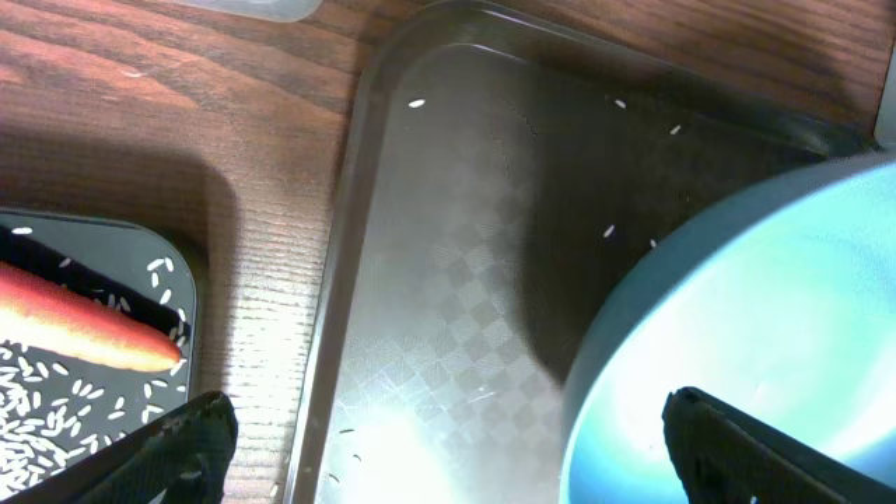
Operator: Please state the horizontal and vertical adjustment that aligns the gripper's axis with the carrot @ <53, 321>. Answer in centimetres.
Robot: Left by 14.8cm; down by 2.5cm.
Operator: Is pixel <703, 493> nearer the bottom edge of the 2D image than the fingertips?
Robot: Yes.
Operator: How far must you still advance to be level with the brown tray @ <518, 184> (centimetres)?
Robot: 13.9cm.
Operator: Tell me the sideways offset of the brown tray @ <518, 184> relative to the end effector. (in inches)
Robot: Right by 1.3in.
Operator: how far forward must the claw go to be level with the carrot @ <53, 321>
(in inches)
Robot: 2.7in.
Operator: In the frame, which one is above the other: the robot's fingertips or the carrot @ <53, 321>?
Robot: The carrot @ <53, 321>.
